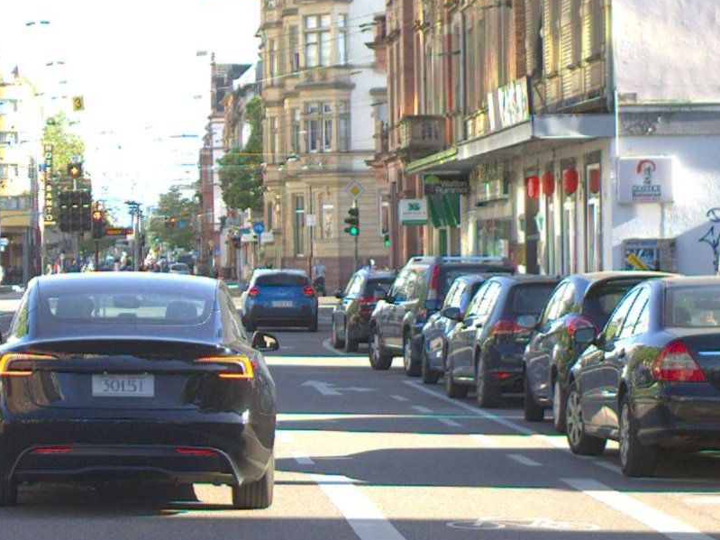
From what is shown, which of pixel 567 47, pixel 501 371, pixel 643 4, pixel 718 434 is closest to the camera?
pixel 718 434

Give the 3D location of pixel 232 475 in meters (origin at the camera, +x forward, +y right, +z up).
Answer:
(17.89, -0.74, -1.18)

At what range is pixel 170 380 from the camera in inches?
701

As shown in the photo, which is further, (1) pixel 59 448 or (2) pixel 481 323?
(2) pixel 481 323

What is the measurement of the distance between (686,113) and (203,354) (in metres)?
35.9

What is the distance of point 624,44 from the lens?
2188 inches

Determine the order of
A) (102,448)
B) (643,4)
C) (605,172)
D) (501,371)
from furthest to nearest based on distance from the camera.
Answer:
(605,172), (643,4), (501,371), (102,448)

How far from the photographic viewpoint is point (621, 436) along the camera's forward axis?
83.1ft

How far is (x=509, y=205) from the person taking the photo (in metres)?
72.1

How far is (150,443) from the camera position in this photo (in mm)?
17724

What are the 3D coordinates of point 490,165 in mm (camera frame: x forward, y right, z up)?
(71605, 3009, 2399)

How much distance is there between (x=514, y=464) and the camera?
2350cm

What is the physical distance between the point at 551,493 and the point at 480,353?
52.2ft

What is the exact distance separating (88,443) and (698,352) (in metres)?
5.62

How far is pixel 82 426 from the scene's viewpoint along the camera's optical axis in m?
17.7

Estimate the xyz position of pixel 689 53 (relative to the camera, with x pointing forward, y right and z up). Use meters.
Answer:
(53.19, 5.62, 3.66)

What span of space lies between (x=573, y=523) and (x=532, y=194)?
1925 inches

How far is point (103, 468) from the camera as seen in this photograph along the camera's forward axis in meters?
17.7

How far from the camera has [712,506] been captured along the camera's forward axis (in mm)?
19715

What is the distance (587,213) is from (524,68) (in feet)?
31.5

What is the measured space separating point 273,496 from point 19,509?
1543 mm

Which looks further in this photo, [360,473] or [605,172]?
[605,172]

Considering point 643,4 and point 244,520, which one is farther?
point 643,4
